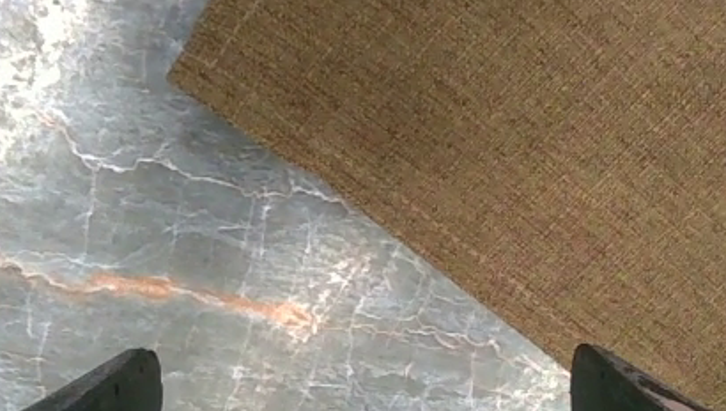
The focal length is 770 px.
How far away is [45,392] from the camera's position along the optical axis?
18.8 cm

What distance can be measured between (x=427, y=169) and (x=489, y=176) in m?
0.015

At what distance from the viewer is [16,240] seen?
6.85 inches

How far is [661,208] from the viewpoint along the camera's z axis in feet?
0.599

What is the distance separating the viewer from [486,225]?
18.2cm

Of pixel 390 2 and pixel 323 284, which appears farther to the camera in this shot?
pixel 323 284

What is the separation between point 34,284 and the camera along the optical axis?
7.00 inches

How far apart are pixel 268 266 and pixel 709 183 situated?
4.21 inches

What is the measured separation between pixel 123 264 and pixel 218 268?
0.072ft

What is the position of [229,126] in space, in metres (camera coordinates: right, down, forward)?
(-0.030, -0.017, 0.172)

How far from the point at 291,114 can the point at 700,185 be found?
9.8cm

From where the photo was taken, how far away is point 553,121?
17.4cm

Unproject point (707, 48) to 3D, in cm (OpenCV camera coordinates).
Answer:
(7.6, -3.4, 17.1)

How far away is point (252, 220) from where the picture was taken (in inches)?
7.07

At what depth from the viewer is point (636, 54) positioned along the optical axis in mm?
170

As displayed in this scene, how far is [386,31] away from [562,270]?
7.2 centimetres

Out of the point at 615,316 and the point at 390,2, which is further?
the point at 615,316

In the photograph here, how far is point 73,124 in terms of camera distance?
0.548 feet

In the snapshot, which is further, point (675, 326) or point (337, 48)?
point (675, 326)

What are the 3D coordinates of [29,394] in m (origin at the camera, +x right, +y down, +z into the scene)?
(-0.083, 0.047, 0.187)
